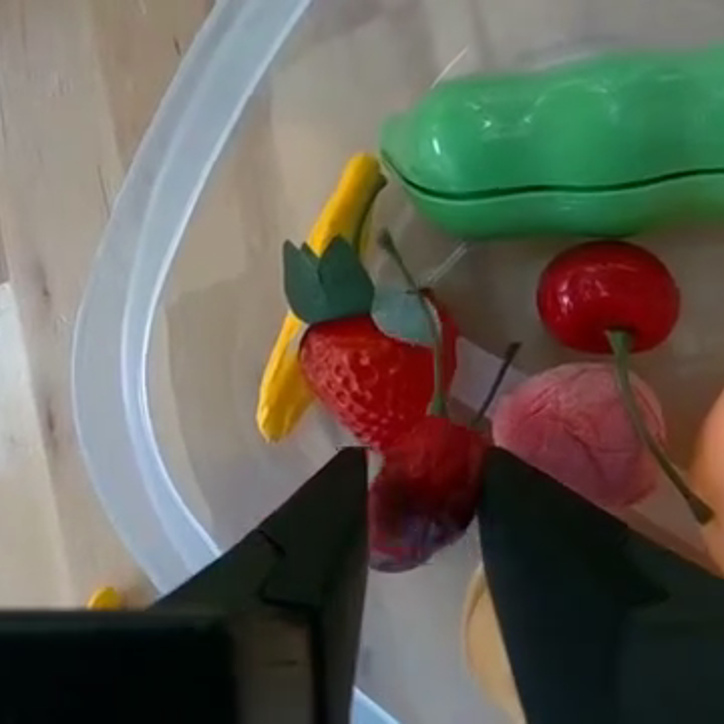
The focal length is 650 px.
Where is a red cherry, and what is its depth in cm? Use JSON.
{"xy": [608, 290], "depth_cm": 11.3}
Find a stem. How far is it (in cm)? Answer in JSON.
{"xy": [618, 338], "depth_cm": 11.3}
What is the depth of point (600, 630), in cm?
6.3
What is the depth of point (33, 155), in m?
0.179
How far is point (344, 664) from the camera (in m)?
0.078
